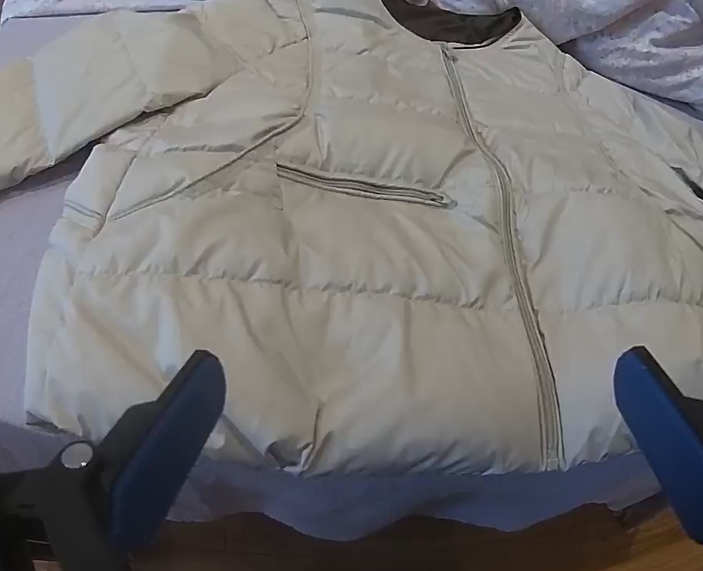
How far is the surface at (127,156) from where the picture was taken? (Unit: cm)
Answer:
28.7
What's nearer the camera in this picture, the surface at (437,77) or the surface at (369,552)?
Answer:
surface at (437,77)
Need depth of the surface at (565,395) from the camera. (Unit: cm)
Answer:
24.3
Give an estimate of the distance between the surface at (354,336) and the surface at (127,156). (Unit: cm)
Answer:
19.6
